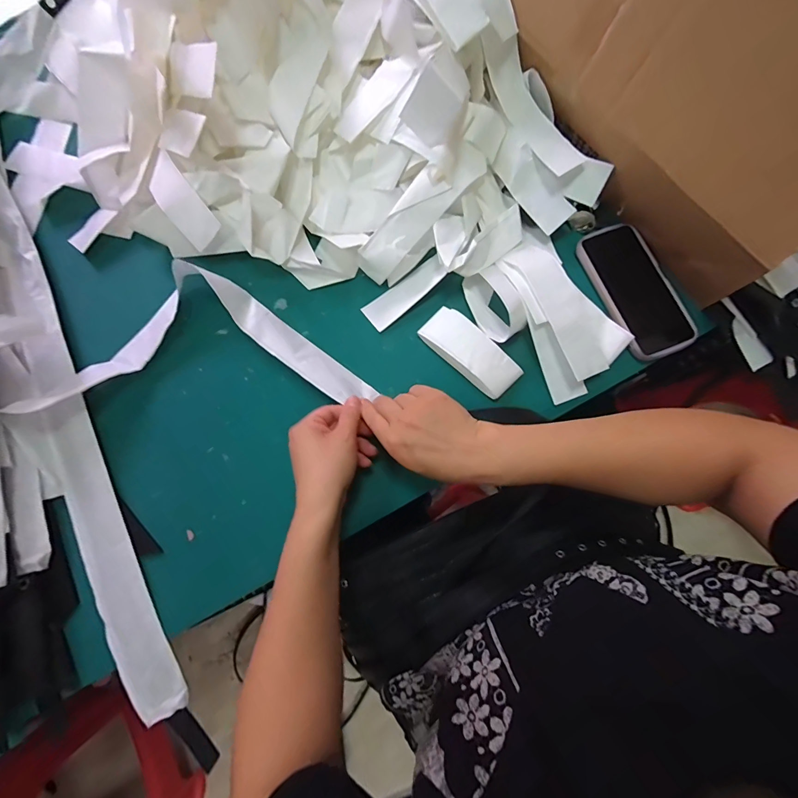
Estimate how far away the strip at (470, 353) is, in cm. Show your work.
Edges: (430, 318), (509, 387)
True size across the view ≈ 12.0 cm
Size in pixels = √((509 − 430)² + (387 − 318)²) = 105 px
Focal length ≈ 370 px
Distance = focal length × true size / size in pixels = 370 × 12.0 / 105 = 42.3 cm
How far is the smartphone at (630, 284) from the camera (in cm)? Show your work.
Edges: (598, 229), (672, 353)
True size across the view ≈ 17.5 cm
Size in pixels = √((672 − 598)² + (353 − 229)²) = 144 px
Distance = focal length × true size / size in pixels = 370 × 17.5 / 144 = 45.0 cm
